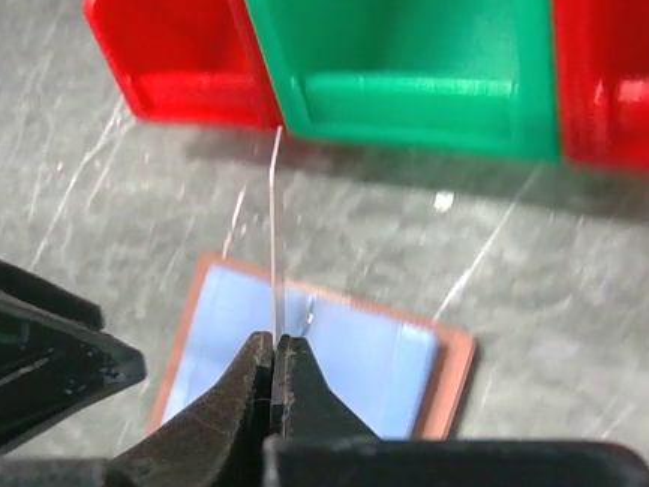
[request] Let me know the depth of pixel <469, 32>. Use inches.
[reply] That's 11.0 inches.
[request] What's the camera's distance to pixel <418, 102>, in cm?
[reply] It's about 23.8 centimeters away.
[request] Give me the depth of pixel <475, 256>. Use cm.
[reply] Somewhere near 25.5 centimeters.
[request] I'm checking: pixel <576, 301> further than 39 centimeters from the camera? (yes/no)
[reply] no
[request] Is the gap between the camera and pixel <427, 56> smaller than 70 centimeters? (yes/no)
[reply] yes
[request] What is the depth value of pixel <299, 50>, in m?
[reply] 0.267 meters or so.
